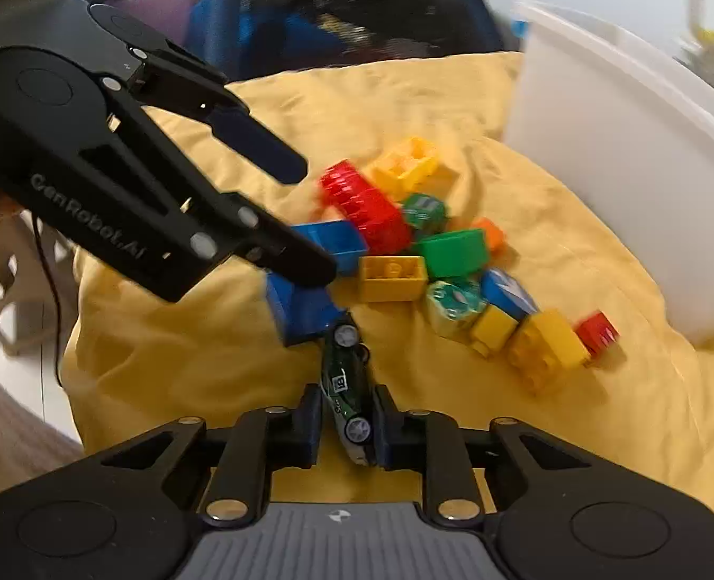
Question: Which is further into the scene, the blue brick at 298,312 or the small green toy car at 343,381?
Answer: blue brick

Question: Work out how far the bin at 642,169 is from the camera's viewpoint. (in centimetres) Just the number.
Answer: 19.5

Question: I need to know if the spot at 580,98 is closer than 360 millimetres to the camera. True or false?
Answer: True.

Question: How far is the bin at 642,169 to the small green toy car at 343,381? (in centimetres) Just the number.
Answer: 22.6

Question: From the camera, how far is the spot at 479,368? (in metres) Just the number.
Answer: 0.182

